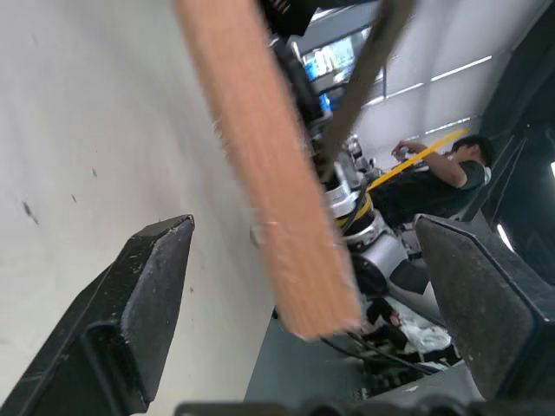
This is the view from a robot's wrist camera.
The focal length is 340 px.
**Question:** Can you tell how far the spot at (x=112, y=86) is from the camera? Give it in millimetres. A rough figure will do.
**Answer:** Approximately 223 millimeters

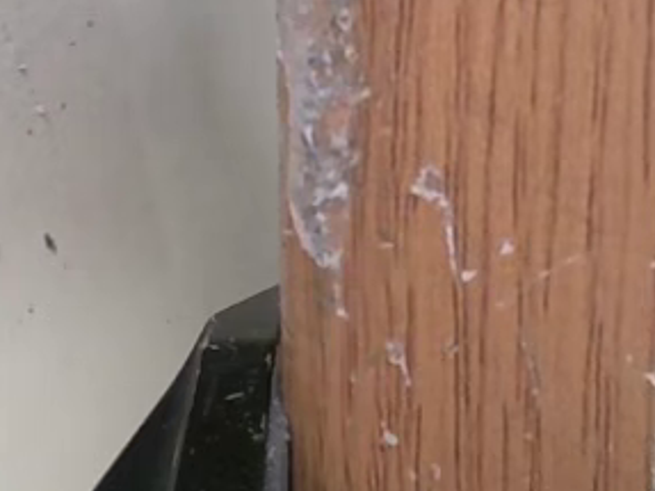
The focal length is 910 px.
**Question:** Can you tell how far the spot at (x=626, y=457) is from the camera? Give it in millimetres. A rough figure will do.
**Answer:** Approximately 62 millimeters

